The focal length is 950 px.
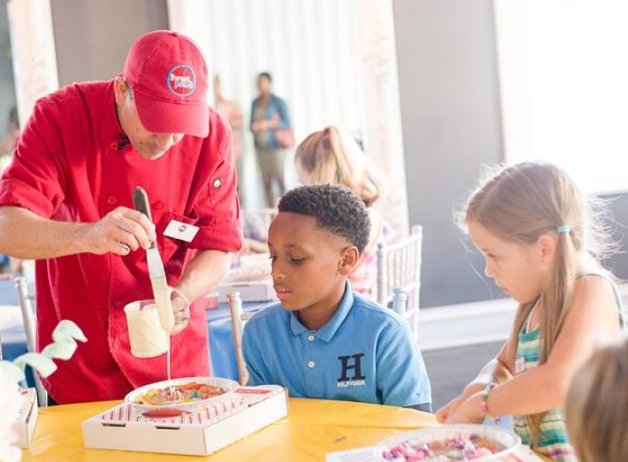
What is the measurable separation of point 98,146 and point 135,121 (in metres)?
0.13

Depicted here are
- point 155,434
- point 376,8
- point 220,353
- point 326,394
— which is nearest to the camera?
point 155,434

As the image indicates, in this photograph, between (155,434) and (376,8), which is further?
(376,8)

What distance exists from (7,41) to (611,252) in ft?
11.5

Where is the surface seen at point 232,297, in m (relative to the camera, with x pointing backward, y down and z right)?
(-2.29, 0.16, -0.20)

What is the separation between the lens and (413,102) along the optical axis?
17.2ft

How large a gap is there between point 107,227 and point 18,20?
3.42 meters

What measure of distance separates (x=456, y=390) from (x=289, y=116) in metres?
1.76

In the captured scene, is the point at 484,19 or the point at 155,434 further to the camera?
the point at 484,19

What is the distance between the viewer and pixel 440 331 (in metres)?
5.40

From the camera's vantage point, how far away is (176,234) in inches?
81.8

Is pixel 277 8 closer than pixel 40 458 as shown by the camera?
No

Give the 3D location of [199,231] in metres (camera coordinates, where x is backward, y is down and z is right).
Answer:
(-2.15, 0.00, -0.26)

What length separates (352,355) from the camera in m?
1.89

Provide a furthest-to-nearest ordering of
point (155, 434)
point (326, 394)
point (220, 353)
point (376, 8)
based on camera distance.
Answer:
point (376, 8) > point (220, 353) > point (326, 394) > point (155, 434)

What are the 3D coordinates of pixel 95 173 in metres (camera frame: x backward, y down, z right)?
(-2.04, -0.12, -0.47)

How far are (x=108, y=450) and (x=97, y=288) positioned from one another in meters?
0.56

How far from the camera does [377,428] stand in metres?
1.57

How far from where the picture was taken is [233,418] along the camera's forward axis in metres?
1.52

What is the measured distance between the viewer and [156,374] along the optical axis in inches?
81.5

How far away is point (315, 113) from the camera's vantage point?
525 cm

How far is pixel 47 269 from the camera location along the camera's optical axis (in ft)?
6.92

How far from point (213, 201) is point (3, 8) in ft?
10.6
